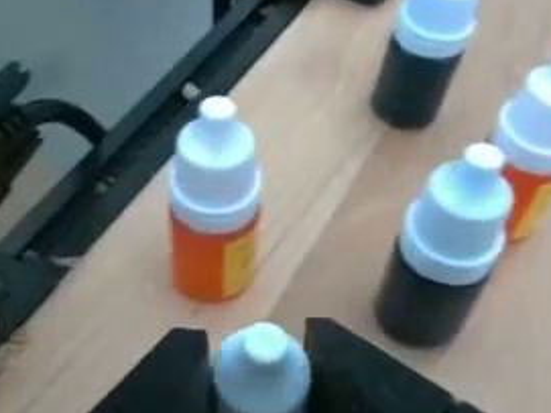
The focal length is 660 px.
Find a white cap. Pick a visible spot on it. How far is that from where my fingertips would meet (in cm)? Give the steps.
Where the fingertips would meet: pixel (257, 342), depth ~ 10.9 cm
White cap: pixel (454, 224), depth ~ 11.4 cm
Forward = object depth - fingertip depth = 11.4 - 10.9 = 0.5 cm
Right of the fingertips ~ 3.5 cm
Down from the fingertips ~ -1.9 cm
Straight-line distance = sqrt(forward**2 + right**2 + down**2) = sqrt(0.5**2 + 3.5**2 + (-1.9)**2) = 4.0 cm
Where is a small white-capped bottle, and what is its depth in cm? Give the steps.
Pixel: (440, 7)
Opposite edges: (397, 18), (464, 48)
Apparent size = sqrt((464 - 397)**2 + (48 - 18)**2) = 73 px
Actual size ~ 1.8 cm
Depth = focal length * actual size / apparent size = 660 * 1.8 / 73 = 16.3 cm
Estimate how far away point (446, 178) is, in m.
0.114
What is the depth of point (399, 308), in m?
0.134
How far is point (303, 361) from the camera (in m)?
0.096
